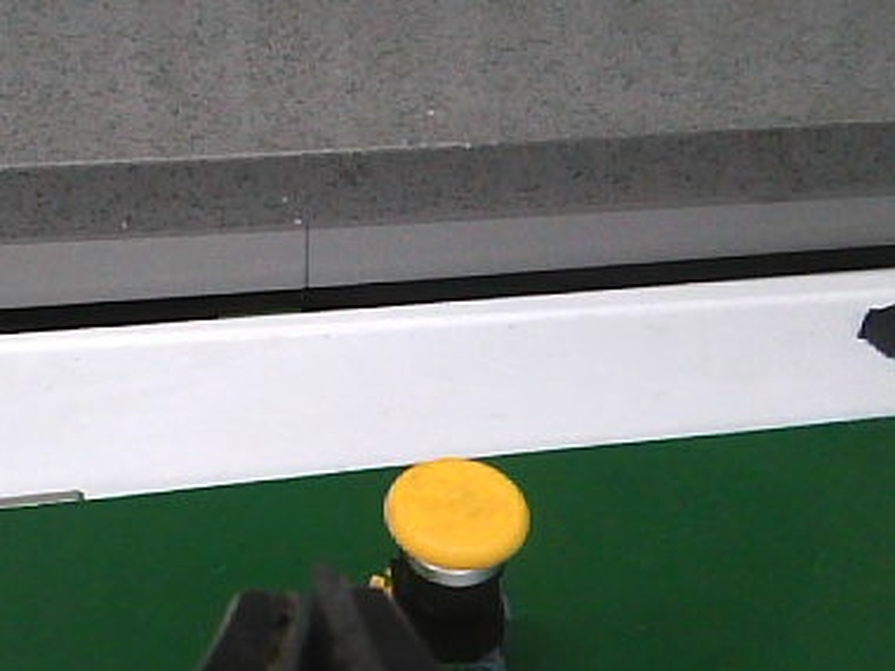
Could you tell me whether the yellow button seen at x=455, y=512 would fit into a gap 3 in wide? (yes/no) yes
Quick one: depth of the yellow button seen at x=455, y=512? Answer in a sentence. From the viewpoint of this photo, the yellow button seen at x=455, y=512 is 11.8 in away.
